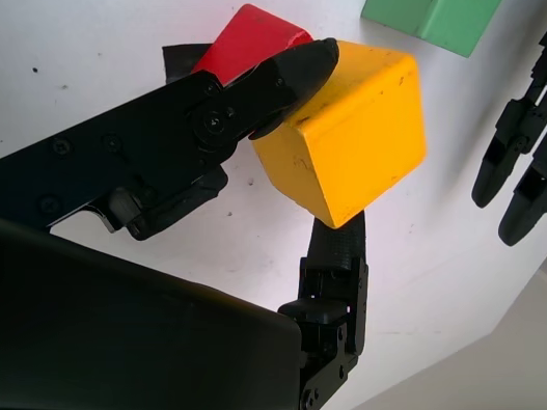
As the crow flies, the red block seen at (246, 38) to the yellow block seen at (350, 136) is 0.076 m.
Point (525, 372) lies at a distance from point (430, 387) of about 0.188 m.
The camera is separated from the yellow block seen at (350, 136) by 0.139 m.
